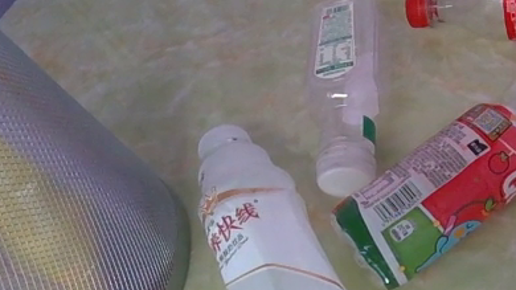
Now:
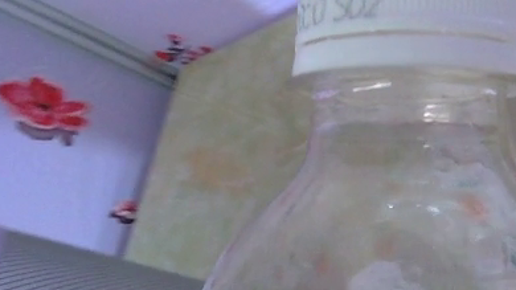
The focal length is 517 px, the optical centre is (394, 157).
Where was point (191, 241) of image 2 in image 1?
hidden
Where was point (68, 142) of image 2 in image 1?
out of view
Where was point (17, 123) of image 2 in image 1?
out of view
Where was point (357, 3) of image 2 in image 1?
out of view
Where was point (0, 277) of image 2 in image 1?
out of view
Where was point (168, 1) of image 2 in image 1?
out of view
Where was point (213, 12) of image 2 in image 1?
out of view
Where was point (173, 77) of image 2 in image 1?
out of view
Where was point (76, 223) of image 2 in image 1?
out of view
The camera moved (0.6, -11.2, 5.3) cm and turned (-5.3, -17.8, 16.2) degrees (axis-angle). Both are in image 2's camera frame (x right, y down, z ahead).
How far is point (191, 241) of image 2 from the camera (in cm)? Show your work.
Match in image 1: hidden, so can't triangulate
Depth ≈ 61.1 cm
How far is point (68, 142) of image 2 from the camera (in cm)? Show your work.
Match in image 1: out of view, so can't triangulate
Depth ≈ 74.3 cm
